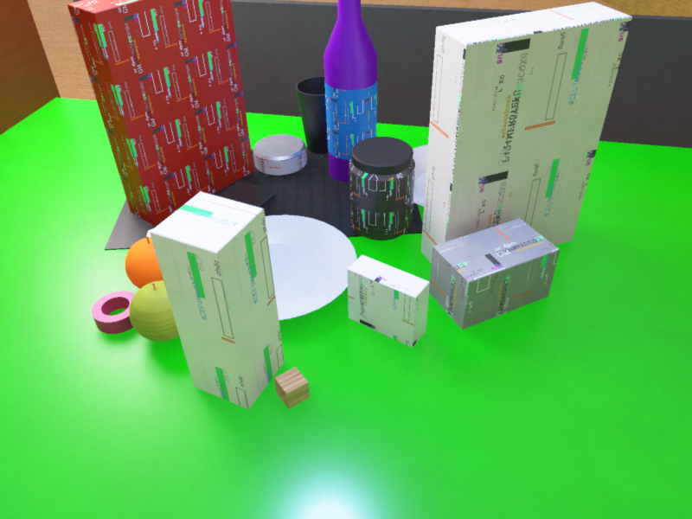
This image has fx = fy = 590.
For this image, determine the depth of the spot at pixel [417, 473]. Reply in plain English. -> The spot at pixel [417, 473] appears at a camera distance of 0.53m.
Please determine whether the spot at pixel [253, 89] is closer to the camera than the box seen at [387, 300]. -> No
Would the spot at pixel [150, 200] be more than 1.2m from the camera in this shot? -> No
